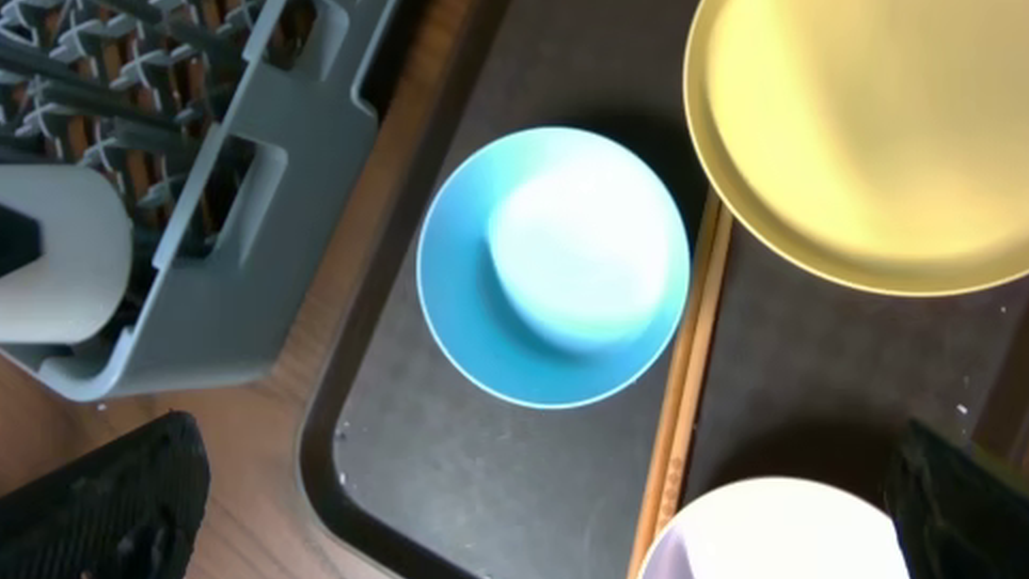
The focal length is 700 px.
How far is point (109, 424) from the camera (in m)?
0.404
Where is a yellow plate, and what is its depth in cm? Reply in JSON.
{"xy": [925, 77], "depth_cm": 30.6}
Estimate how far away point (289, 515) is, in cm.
36.9
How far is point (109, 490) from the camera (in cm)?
7.5
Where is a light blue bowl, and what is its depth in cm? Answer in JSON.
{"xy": [551, 321], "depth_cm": 33.7}
